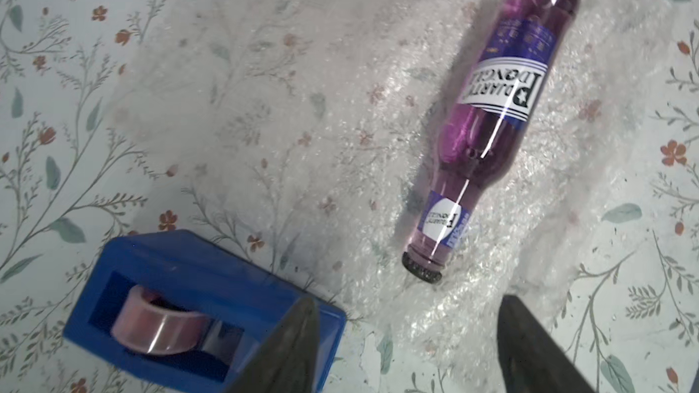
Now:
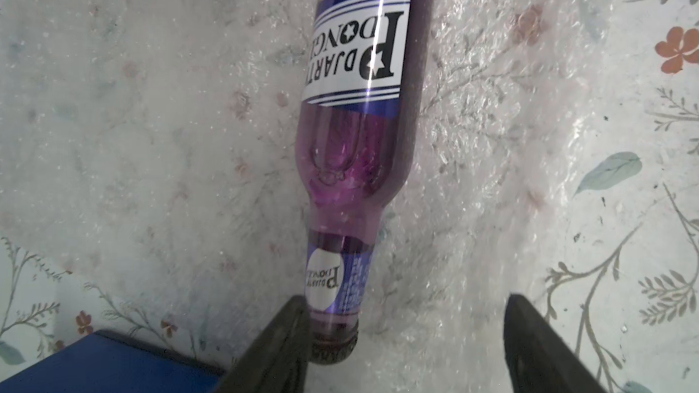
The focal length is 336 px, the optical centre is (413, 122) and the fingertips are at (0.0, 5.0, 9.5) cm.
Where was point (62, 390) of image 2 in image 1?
[182, 256]
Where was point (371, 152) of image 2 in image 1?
[502, 146]
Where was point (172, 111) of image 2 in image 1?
[317, 80]
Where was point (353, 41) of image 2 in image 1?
[513, 80]
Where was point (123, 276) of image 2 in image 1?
[226, 191]
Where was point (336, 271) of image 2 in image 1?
[454, 216]
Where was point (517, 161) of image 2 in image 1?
[567, 190]
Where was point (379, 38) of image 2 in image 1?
[528, 84]
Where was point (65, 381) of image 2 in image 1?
[181, 251]
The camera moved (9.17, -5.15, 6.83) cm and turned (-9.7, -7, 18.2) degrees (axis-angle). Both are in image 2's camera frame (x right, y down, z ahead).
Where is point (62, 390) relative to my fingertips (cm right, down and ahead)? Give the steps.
Match in image 1: (182, 256)
Lens distortion: small
Corrected for the turn = (182, 256) rotated by (9.7, 7, -18.2) degrees = (287, 239)
Disparity in x = 287 − 62 = 225 px
Pixels from centre = 287 − 413 = -126 px
Depth = (focal length × move right − pixels from centre × move ahead) / disparity = (336 × 9.17 − (-126) × 6.83) / 225 = (3081.12 − (-860.58)) / 225 = 3941.7 / 225 = 17.5 cm
Right of the camera ≈ -18.4 cm
Down from the camera ≈ 13.2 cm
Offset = (right, down, depth) − fingertips = (-18.4, 13.2, 17.5) − (0.0, 5.0, 9.5) = (-18.4, 8.2, 8.0) cm
Would closing now pinch that exact spot? no
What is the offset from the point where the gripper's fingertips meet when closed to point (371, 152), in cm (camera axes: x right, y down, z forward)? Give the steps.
Match in image 1: (502, 146)
Lens distortion: small
Corrected for the turn = (502, 146) rotated by (9.7, 7, -18.2) degrees = (542, 52)
Disparity in x = 542 − 371 = 171 px
Pixels from centre = 542 − 413 = 129 px
Depth = (focal length × move right − pixels from centre × move ahead) / disparity = (336 × 9.17 − 129 × 6.83) / 171 = (3081.12 − 881.07) / 171 = 2200.05 / 171 = 12.9 cm
Right of the camera = (x − centre x) × depth / focal length = (371 − 413) × 12.9 / 336 = -1.6 cm
Down from the camera = (y − centre y) × depth / focal length = (152 − 122) × 12.9 / 336 = 1.2 cm
Offset = (right, down, depth) − fingertips = (-1.6, 1.2, 12.9) − (0.0, 5.0, 9.5) = (-1.6, -3.8, 3.4) cm
Would closing now pinch that exact spot? no
